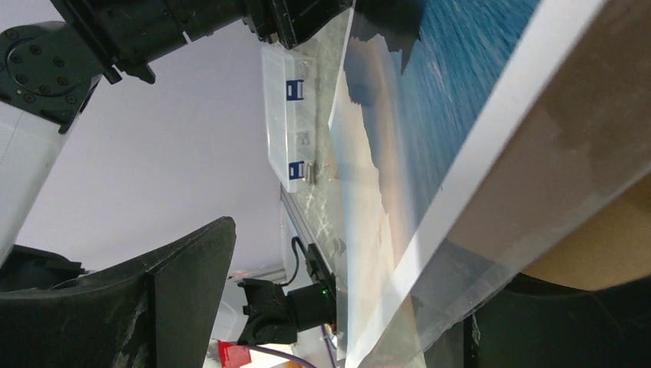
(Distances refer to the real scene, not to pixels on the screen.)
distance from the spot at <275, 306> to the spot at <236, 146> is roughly 12.4 inches
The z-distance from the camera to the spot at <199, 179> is 25.5 inches.
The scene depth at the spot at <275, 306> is 18.4 inches.
